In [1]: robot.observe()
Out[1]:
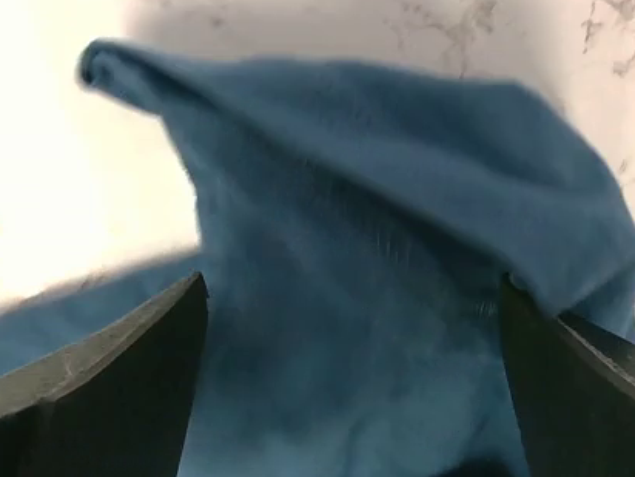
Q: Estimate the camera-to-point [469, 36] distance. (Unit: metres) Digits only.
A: 0.151
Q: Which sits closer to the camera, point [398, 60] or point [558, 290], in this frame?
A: point [558, 290]
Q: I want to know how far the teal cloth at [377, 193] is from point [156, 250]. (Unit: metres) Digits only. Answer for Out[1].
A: 0.073
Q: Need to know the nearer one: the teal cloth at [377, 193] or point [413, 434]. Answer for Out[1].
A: teal cloth at [377, 193]
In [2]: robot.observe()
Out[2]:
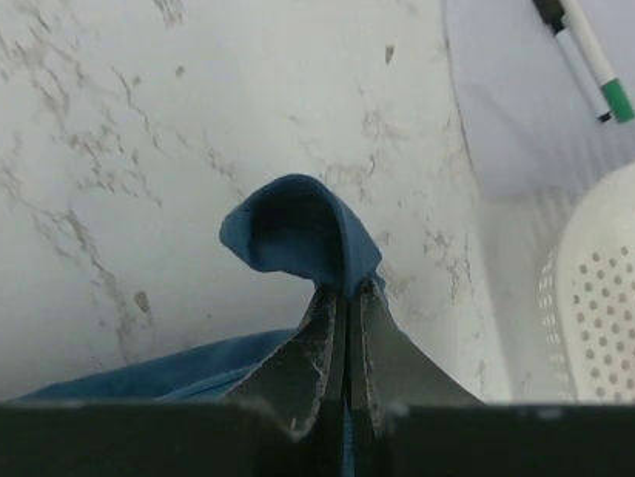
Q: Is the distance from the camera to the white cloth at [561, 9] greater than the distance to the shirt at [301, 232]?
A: yes
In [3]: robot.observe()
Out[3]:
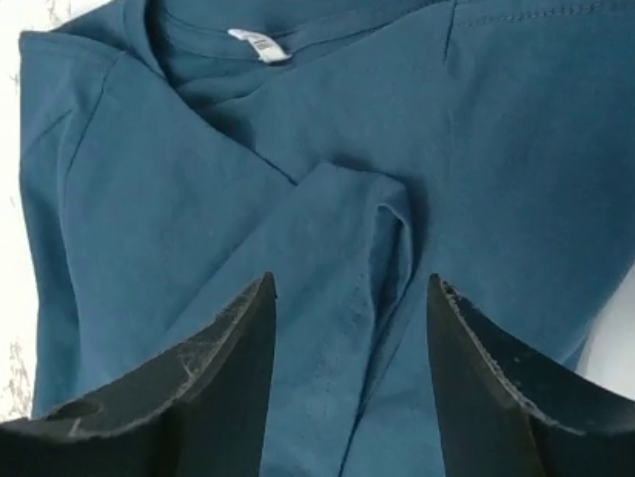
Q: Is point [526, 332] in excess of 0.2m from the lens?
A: no
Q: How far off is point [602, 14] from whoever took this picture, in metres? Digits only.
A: 0.146
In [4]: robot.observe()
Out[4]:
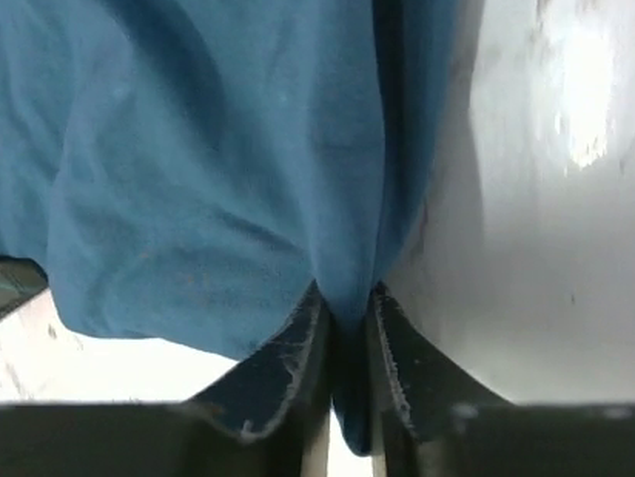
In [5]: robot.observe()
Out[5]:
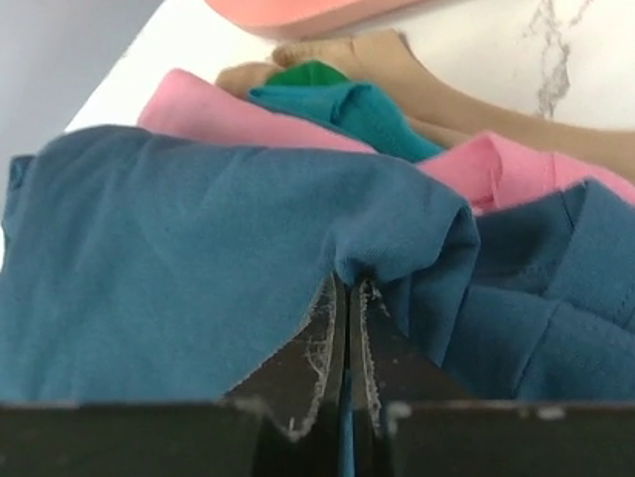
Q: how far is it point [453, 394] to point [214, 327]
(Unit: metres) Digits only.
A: 0.096
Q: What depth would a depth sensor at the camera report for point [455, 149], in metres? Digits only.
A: 0.188
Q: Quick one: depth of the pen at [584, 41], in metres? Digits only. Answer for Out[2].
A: 0.408
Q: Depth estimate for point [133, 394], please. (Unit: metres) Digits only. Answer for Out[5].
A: 0.182
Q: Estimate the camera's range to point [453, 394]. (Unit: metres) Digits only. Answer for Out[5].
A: 0.081
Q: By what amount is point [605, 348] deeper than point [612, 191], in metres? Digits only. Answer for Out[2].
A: 0.073
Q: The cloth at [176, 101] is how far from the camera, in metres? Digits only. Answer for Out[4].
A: 0.170
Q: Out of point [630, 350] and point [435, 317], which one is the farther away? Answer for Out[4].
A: point [435, 317]
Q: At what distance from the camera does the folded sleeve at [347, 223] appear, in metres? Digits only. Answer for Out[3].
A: 0.195
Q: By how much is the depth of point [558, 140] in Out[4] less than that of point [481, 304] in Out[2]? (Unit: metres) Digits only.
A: 0.281
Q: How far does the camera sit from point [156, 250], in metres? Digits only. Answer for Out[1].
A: 0.184
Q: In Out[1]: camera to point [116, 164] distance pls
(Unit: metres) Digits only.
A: 0.177
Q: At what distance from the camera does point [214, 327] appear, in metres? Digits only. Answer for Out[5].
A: 0.166
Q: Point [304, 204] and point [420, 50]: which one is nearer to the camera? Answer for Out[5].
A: point [304, 204]
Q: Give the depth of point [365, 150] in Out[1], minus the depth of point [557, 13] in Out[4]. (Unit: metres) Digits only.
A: 0.047
